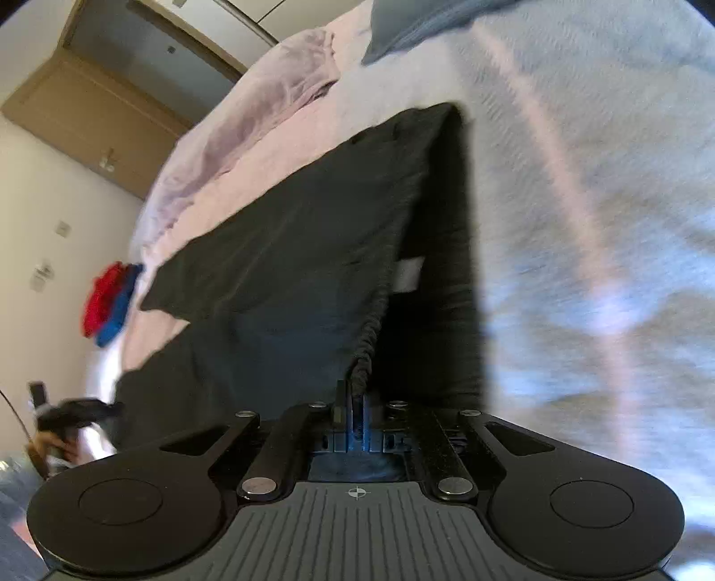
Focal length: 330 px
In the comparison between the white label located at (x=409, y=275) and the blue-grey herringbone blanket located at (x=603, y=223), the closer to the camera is the blue-grey herringbone blanket.
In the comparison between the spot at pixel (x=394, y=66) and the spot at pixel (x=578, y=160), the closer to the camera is the spot at pixel (x=578, y=160).
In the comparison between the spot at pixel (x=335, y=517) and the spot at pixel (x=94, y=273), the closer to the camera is the spot at pixel (x=335, y=517).
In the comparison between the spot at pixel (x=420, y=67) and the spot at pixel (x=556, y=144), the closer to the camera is the spot at pixel (x=556, y=144).
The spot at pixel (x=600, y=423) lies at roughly 13 centimeters from the camera.
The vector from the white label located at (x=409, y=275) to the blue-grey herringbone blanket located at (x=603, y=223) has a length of 14 centimeters.
